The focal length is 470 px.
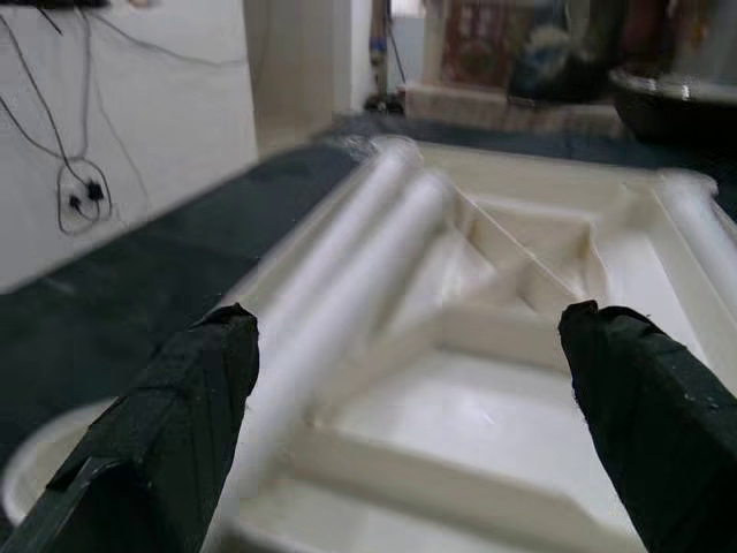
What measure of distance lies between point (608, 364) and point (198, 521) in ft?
0.245

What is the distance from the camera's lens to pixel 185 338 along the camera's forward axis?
0.085 meters

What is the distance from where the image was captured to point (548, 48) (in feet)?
2.914

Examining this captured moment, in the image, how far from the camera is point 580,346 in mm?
96

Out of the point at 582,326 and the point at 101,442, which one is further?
the point at 582,326

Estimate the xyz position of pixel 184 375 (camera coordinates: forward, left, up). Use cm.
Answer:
(7.2, 2.8, -1.6)

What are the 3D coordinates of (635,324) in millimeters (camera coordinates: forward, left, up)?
(85, -49, -9)

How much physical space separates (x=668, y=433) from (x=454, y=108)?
0.952 metres

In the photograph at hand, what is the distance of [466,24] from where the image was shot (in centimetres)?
91.0

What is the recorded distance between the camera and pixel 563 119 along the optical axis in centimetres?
89.9

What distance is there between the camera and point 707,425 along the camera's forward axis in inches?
2.49

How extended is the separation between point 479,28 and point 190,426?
1.003 meters

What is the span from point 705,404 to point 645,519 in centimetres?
2.3

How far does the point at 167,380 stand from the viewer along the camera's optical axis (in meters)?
0.072

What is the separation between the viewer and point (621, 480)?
0.081 meters

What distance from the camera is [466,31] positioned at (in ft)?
2.996

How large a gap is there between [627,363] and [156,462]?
0.075 metres

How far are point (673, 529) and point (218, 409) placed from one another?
0.073 m

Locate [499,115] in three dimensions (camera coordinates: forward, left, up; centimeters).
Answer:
(92.6, -26.0, 31.0)
